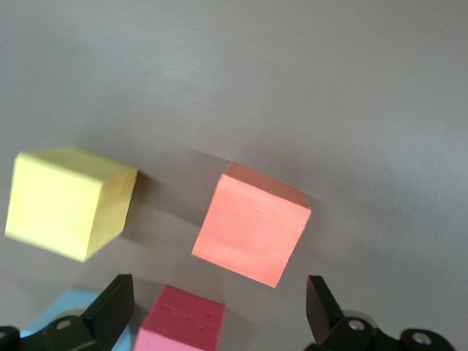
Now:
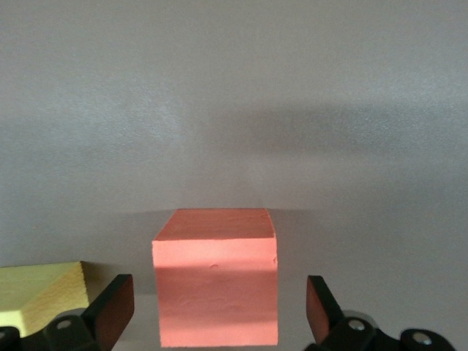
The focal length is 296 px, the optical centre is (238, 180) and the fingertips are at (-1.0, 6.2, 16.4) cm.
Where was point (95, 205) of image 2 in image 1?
[169, 131]
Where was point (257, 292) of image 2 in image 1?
[279, 244]
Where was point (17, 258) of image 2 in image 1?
[91, 144]
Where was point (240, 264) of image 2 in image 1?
[276, 218]
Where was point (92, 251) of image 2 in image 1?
[151, 165]
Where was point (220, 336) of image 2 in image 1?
[237, 264]
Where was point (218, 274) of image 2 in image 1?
[258, 219]
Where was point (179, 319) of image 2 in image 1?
[214, 238]
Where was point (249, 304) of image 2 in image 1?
[269, 250]
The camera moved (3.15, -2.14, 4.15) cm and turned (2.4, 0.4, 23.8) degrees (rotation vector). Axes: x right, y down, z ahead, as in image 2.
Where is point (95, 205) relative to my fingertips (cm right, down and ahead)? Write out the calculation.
In image 1: (169, 131)
Lens distortion: small
Without the rotation = (169, 131) rotated by (-2.4, -0.4, -23.8) degrees = (156, 176)
Parallax in x = 156 - 95 = 61 px
Pixels from centre = 156 - 238 = -82 px
Depth = (focal length * move right - pixels from centre * move ahead) / parallax = (296 * 3.15 - (-82) * 4.15) / 61 = (932.4 - (-340.3)) / 61 = 1272.7 / 61 = 20.9 cm
Right of the camera = (x - centre x) * depth / focal length = (95 - 238) * 20.9 / 296 = -10.1 cm
Down from the camera = (y - centre y) * depth / focal length = (205 - 180) * 20.9 / 296 = 1.8 cm
Offset = (right, down, depth) - fingertips = (-10.1, 1.8, 20.9) - (-1.0, 6.2, 16.4) = (-9.1, -4.4, 4.5) cm
Would closing now pinch that exact spot? no
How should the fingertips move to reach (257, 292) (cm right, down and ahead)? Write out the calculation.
In image 1: (279, 244)
Lens distortion: small
Without the rotation = (279, 244) rotated by (-2.4, -0.4, -23.8) degrees = (302, 235)
Parallax in y = 235 - 292 = -57 px
Pixels from centre = 235 - 180 = 55 px
Depth = (focal length * move down - pixels from centre * move ahead) / parallax = (296 * (-2.14) - 55 * 4.15) / (-57) = (-633.44 - 228.25) / (-57) = -861.69 / (-57) = 15.1 cm
Right of the camera = (x - centre x) * depth / focal length = (257 - 238) * 15.1 / 296 = 1.0 cm
Down from the camera = (y - centre y) * depth / focal length = (292 - 180) * 15.1 / 296 = 5.7 cm
Offset = (right, down, depth) - fingertips = (1.0, 5.7, 15.1) - (-1.0, 6.2, 16.4) = (2.0, -0.5, -1.3) cm
Would closing now pinch that exact spot? maybe
